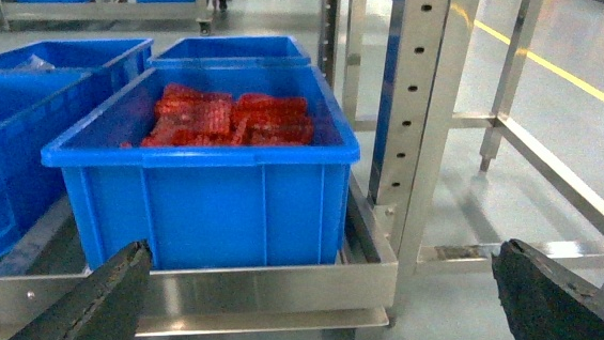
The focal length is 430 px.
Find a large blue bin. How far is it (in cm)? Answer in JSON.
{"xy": [115, 61], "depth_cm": 96.5}
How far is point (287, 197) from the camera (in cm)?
48.9
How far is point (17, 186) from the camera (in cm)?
58.5
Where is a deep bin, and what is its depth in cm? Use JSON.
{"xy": [213, 205], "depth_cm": 49.0}
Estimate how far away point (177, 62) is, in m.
0.891
